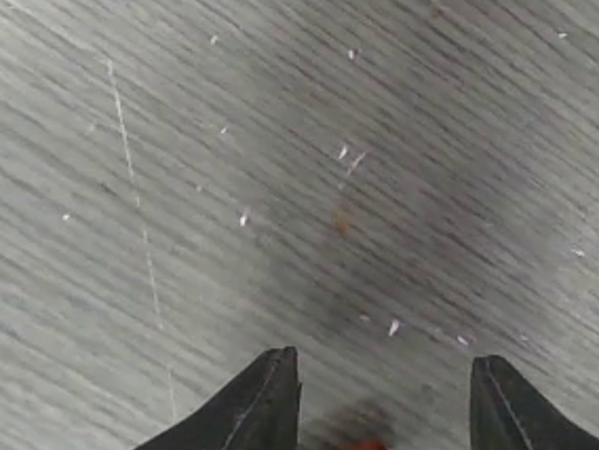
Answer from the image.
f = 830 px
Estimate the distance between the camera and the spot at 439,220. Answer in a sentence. The range from the camera to the spot at 439,220 is 149 mm.
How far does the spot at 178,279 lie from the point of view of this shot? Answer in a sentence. Relative to the camera, the spot at 178,279 sits at a depth of 159 mm.
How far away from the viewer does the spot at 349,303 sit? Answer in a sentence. The spot at 349,303 lies at roughly 156 mm from the camera.
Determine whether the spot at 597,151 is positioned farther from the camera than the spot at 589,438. yes
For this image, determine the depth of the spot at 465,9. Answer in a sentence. Measured from the camera, the spot at 465,9 is 138 mm away.
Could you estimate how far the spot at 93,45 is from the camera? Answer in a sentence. The z-distance from the camera to the spot at 93,45 is 149 mm.
